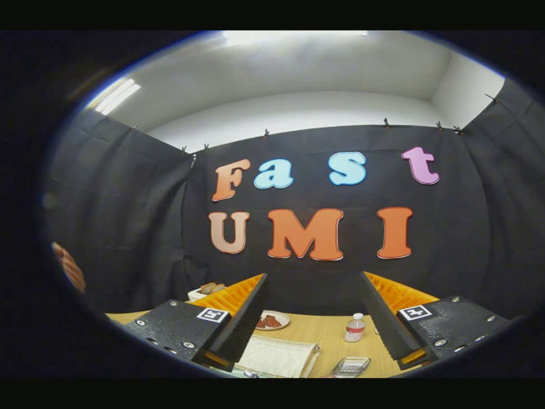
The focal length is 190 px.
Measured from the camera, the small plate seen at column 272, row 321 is 670mm away.
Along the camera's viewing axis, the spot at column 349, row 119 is 1341mm out.
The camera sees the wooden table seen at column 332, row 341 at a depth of 506mm.
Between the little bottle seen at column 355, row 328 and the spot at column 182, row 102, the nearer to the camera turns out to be the little bottle seen at column 355, row 328.
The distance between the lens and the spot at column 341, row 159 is 825mm.
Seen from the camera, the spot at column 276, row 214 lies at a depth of 897mm.
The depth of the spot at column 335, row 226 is 768mm.
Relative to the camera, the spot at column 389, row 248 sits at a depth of 648mm.
